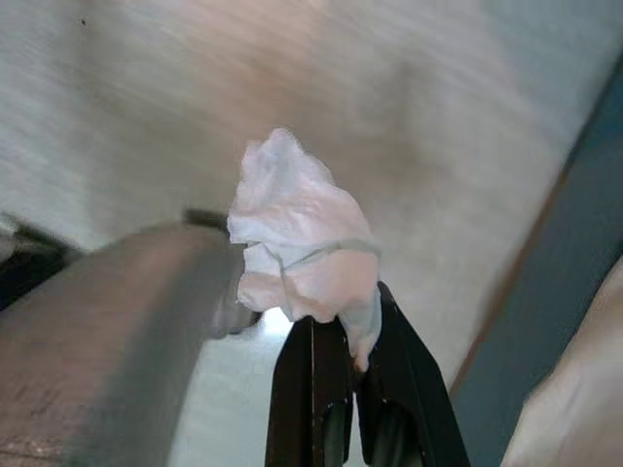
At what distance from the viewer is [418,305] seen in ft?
1.983

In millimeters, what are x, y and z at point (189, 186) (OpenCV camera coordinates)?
(-185, -64, 591)

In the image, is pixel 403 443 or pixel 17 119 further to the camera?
pixel 17 119

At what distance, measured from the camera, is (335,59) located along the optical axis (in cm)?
58.4

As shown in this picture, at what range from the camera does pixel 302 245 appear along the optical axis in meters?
0.087

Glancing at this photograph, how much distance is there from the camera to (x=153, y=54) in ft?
1.923

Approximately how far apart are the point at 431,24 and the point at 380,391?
0.637 metres

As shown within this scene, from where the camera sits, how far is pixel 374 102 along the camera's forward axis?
58.5 cm

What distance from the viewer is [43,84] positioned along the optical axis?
0.580m

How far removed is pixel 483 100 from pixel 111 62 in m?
0.562

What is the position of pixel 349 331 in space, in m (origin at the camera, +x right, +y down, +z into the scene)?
(0.007, 0.020, 0.077)

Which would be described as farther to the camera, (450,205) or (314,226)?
(450,205)

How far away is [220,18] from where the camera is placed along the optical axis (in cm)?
58.5

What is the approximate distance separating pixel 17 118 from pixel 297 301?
2.254ft

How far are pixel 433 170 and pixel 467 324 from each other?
244 mm

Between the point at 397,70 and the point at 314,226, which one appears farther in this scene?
the point at 397,70

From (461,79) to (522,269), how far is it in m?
0.302

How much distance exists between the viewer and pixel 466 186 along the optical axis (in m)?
0.593

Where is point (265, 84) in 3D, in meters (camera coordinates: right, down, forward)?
(-0.069, -0.216, 0.584)

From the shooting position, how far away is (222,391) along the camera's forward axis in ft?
2.082

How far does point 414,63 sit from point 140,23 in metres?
0.415
